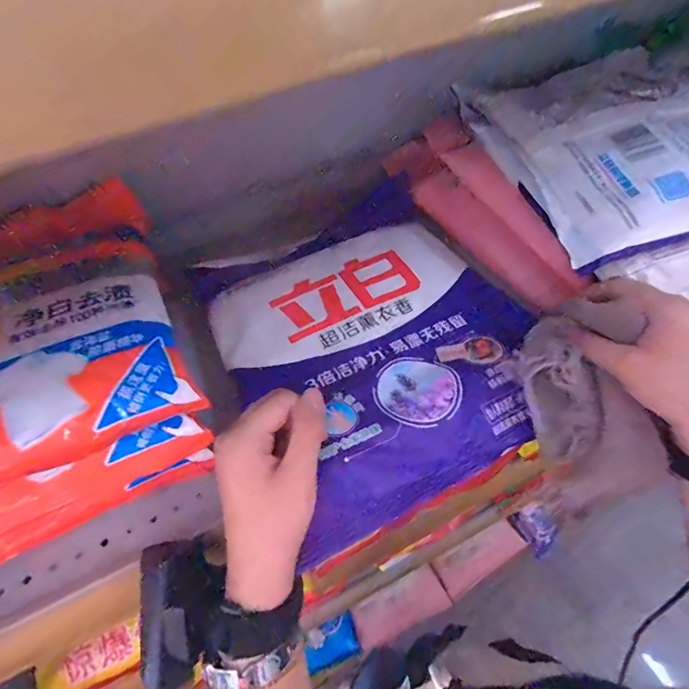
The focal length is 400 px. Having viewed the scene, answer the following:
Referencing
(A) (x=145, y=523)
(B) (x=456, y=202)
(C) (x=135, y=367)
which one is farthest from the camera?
(B) (x=456, y=202)

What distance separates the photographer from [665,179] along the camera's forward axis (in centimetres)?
30.4

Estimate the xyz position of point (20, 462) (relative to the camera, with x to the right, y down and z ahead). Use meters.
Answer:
(-0.184, 0.067, 0.229)

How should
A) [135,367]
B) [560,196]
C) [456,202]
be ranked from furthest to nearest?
[456,202], [560,196], [135,367]

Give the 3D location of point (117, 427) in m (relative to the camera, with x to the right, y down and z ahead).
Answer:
(-0.141, 0.051, 0.250)

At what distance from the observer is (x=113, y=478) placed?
0.896 ft

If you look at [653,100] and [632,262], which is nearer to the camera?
[632,262]

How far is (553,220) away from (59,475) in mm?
405

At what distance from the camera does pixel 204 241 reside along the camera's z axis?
39.2 cm

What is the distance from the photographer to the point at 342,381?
1.017 feet

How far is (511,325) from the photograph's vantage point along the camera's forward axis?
12.66 inches

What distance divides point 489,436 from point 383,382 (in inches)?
3.37

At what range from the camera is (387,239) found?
0.41 m

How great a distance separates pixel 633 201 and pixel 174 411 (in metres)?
0.36

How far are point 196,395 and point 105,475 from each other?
8.8 centimetres

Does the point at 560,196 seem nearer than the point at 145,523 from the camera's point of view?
No

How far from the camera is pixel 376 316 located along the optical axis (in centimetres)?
35.0

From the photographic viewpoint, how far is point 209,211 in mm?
394

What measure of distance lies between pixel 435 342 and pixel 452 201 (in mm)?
153

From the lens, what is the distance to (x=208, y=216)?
39.4 cm

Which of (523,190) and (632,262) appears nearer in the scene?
(632,262)

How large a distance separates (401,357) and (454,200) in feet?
0.57

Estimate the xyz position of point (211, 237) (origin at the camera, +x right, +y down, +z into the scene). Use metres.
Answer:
(-0.130, -0.105, 0.395)
